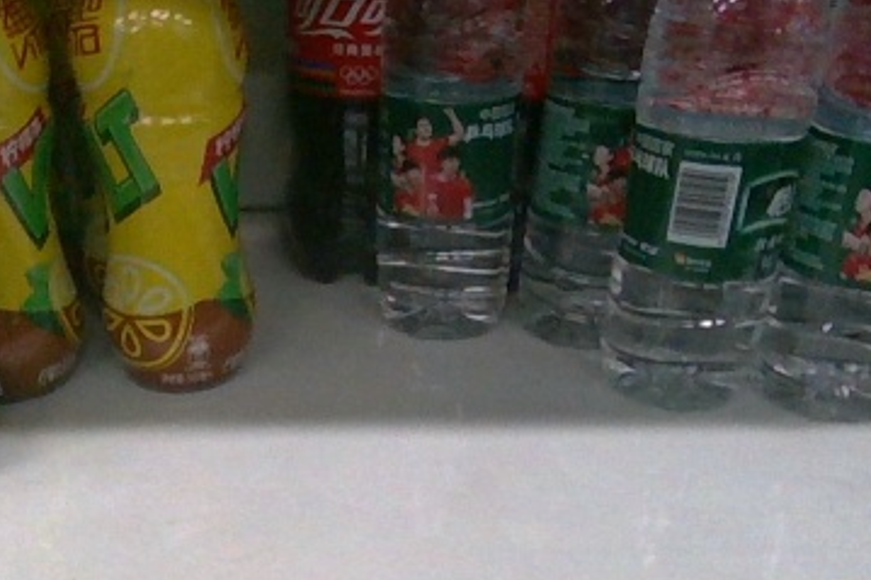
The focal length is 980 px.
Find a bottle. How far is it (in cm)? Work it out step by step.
Pixel: (738, 30)
Edges: (638, 98), (806, 128)
Apparent size = √((806 − 638)² + (128 − 98)²) = 171 px
Real size ≈ 6.2 cm
Distance = focal length × real size / apparent size = 980 × 6.2 / 171 = 35.5 cm
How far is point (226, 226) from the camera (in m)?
0.407
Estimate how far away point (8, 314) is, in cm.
40.1
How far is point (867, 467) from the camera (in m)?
0.384
